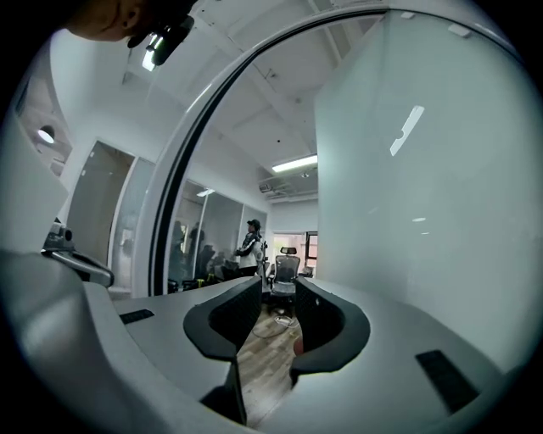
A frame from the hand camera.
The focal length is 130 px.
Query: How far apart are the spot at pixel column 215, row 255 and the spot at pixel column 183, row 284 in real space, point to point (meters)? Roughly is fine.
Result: 1.0 m
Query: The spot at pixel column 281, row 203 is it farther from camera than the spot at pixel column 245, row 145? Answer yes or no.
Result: Yes
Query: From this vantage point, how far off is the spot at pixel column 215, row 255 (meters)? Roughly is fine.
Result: 2.6 m
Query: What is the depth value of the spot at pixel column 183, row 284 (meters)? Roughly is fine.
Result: 1.6 m
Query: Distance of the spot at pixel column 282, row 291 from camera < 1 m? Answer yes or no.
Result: No
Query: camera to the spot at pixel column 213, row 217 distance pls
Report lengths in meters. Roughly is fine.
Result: 2.7 m
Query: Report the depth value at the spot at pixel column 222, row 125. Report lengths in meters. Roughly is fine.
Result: 2.2 m
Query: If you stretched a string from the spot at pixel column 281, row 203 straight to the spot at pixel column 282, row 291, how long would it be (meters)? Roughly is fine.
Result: 2.7 m
